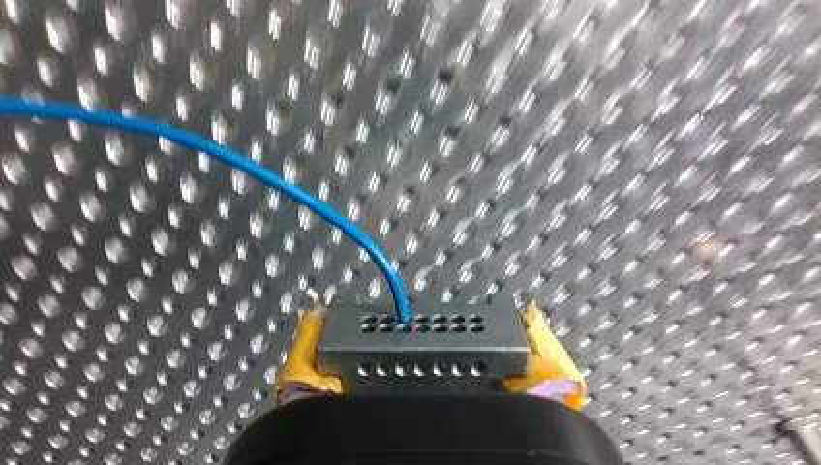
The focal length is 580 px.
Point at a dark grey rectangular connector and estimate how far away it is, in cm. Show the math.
Location: (452, 353)
Edges: (318, 347), (527, 344)
Size in the image = sqrt((527 - 318)^2 + (347 - 344)^2) = 209 px
Real size: about 4.1 cm
Distance = focal length * real size / size in the image = 580 * 4.1 / 209 = 11.4 cm
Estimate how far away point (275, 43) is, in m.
0.195
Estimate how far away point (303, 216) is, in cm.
23.2
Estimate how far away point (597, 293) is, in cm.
26.1
